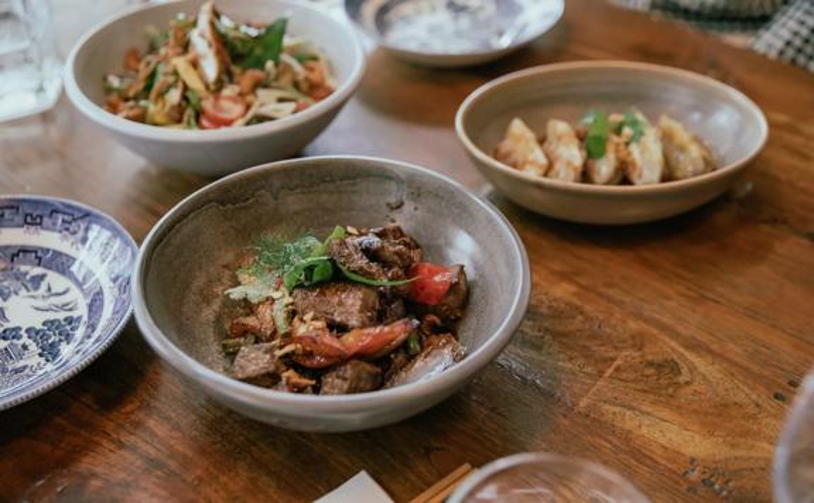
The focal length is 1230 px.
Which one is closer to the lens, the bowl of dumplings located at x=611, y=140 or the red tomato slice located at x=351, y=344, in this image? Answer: The red tomato slice
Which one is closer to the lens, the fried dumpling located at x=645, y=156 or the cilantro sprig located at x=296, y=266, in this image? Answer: The cilantro sprig
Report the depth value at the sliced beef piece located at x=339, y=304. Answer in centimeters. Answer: 66.5 cm
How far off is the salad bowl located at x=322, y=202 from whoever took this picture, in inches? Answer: 29.7 in
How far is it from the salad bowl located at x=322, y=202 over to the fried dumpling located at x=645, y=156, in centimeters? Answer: 21.4 cm
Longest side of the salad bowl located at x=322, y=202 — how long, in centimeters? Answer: 22.5 cm
